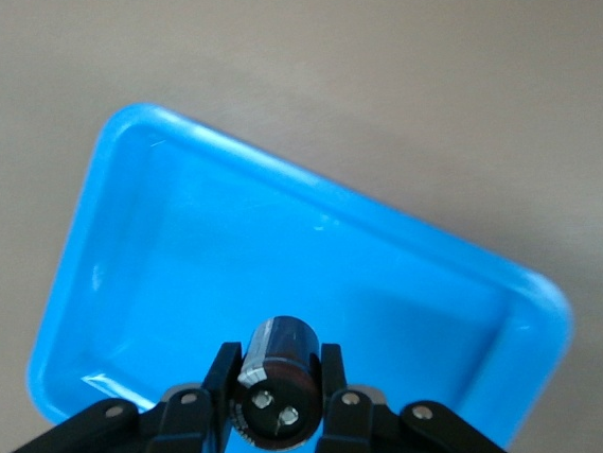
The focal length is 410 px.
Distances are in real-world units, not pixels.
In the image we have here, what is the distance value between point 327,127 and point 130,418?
0.224 meters

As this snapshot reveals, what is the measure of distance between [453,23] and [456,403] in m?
0.259

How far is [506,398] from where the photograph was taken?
256 mm

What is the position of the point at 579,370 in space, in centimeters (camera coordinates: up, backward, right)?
(-9.8, -27.4, 18.8)

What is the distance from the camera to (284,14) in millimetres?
284

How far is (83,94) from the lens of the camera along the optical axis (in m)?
0.319

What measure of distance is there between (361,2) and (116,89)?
0.192 meters

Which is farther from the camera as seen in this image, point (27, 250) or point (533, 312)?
point (27, 250)

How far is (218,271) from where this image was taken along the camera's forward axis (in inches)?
12.37

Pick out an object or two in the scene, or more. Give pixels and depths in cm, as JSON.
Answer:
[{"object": "capacitor", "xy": [278, 380], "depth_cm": 12.2}]

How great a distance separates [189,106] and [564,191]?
0.871 feet

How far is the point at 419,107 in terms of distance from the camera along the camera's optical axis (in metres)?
0.274

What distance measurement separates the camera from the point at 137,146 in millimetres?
303

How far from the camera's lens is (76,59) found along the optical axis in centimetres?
31.7

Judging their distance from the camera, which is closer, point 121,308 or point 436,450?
point 436,450

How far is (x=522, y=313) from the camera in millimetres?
257

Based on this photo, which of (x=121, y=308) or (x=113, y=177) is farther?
(x=121, y=308)

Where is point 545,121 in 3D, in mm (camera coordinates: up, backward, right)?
(67, -260, 157)
